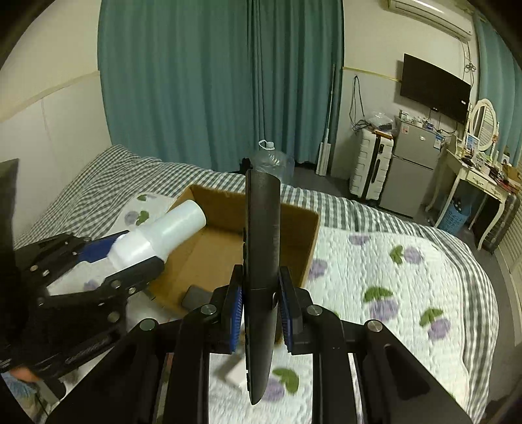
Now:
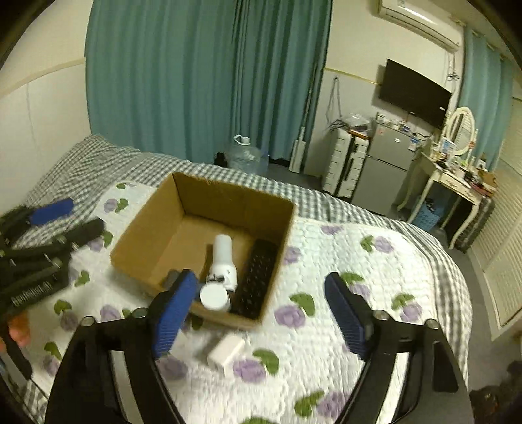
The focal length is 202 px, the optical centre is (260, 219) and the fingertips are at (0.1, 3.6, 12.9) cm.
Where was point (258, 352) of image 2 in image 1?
[278, 371]
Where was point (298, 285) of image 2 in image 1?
[324, 300]
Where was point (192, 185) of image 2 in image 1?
[211, 197]
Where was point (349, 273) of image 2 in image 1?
[377, 288]
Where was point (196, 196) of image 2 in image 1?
[216, 208]
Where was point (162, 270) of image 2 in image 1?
[182, 286]
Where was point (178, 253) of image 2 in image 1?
[200, 267]
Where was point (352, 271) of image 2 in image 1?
[380, 285]
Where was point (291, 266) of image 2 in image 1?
[317, 280]
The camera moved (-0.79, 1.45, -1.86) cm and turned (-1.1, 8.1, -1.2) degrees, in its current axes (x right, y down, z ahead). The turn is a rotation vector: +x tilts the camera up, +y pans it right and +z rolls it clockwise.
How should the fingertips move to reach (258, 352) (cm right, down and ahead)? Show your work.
Match in image 1: (278, 371)
Lens distortion: too large to triangulate
Depth ~ 24.7 cm
Right of the camera ~ -0.3 cm
Down from the camera ~ 19.4 cm
Offset = (right, down, depth) - fingertips = (-0.3, 19.4, 24.7) - (0.1, 3.6, 12.9) = (-0.4, 15.8, 11.8) cm
Between the fingers? no
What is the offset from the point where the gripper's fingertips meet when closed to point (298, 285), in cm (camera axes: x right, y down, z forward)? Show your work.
Match in image 1: (324, 300)
Lens distortion: small
Without the rotation = (324, 300) rotated by (1.1, -8.1, 1.2) degrees = (292, 294)
Disparity in y = 294 - 285 = 9 px, too small to triangulate
Depth ~ 32.3 cm
Right of the camera ~ 6.4 cm
Down from the camera ~ 11.1 cm
Offset = (right, down, depth) - fingertips = (6.4, 11.1, 32.3) - (0.1, 3.6, 12.9) = (6.3, 7.5, 19.4) cm
Between the fingers? no
